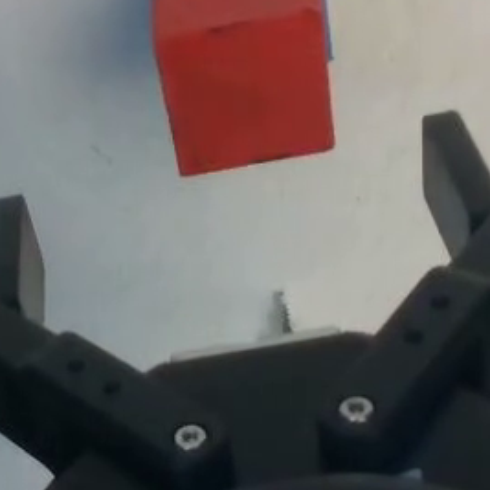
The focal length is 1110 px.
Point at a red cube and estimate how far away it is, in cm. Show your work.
Position in the image: (239, 32)
Edges: (160, 70), (325, 40)
Apparent size = sqrt((325 - 160)^2 + (70 - 40)^2) = 168 px
Physical size: about 4.7 cm
Distance = focal length * physical size / apparent size = 1110 * 4.7 / 168 = 31.1 cm
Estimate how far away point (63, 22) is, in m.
0.427
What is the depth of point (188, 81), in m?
0.330
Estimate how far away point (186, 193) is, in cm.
47.7
